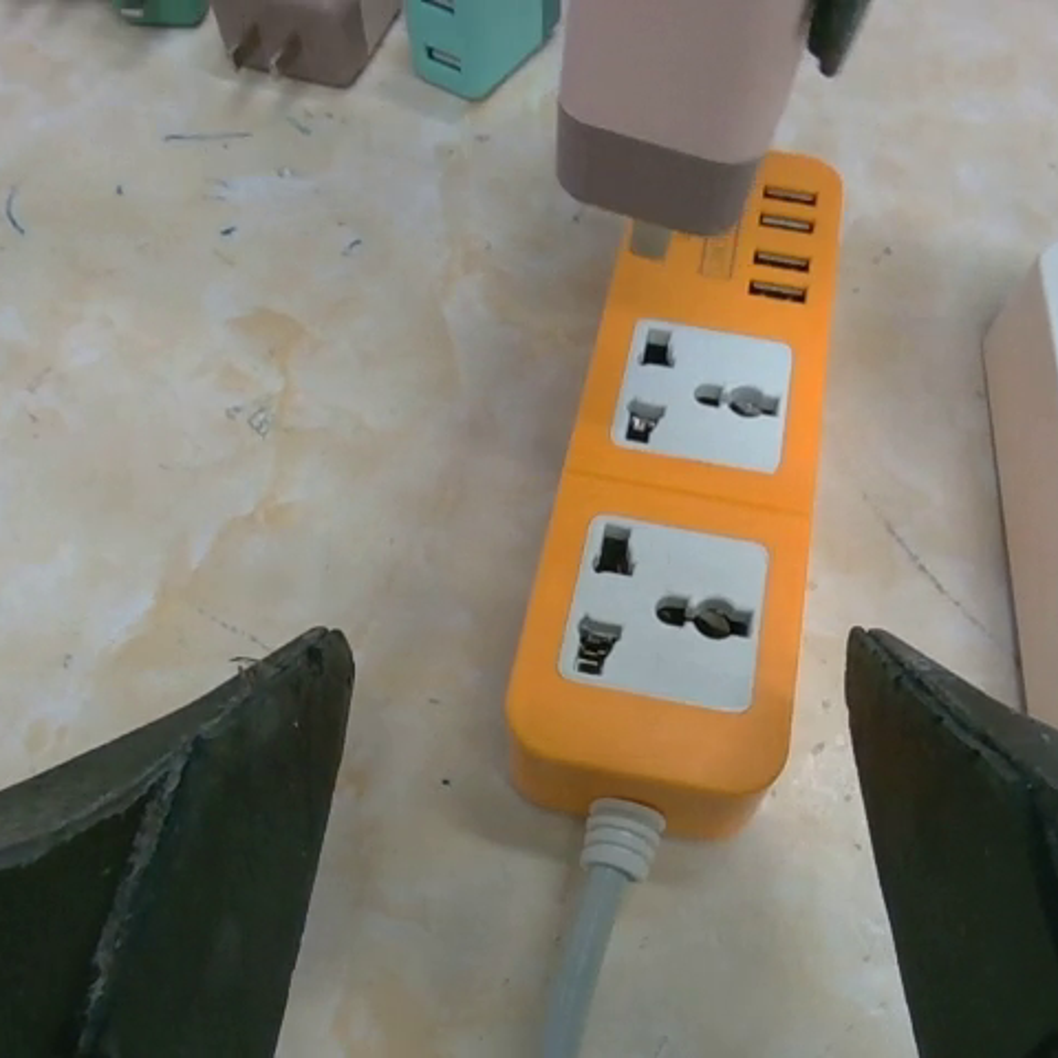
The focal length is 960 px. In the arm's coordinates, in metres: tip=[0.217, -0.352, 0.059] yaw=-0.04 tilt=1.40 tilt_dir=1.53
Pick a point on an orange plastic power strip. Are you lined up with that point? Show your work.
Orange plastic power strip: at (679, 754)
Going straight down, the gripper lands at: (595, 687)
Offset right in the image ≈ 0.014 m
Offset up in the image ≈ -0.011 m
Image right, in the arm's axes = (cos(yaw), sin(yaw)) = (cos(-0.04), sin(-0.04)) = (0.999, -0.040)
Image up, in the arm's axes = (-sin(yaw), cos(yaw)) = (0.040, 0.999)
Move = offset right × image right + offset up × image up = 0.014 × (0.999, -0.040) + (-0.011) × (0.040, 0.999) = (0.014, -0.012) m
New position = tip + move = (0.217, -0.352) + (0.014, -0.012) = (0.231, -0.364) m
Distance to move = √(0.014² + (-0.012)²) = 0.018 m
Lined up (within 0.02 m)? 0.018 < 0.02, so yes
